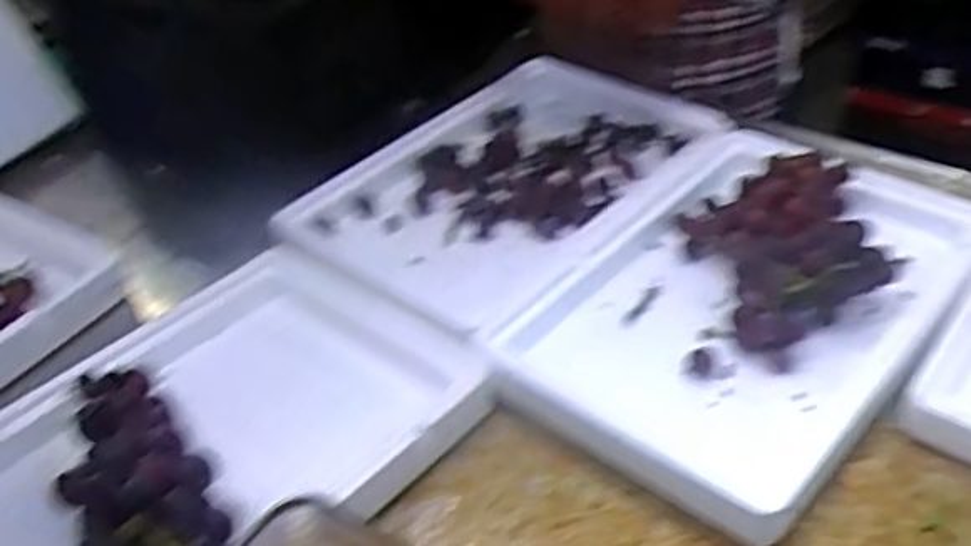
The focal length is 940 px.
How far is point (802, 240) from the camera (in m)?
0.848
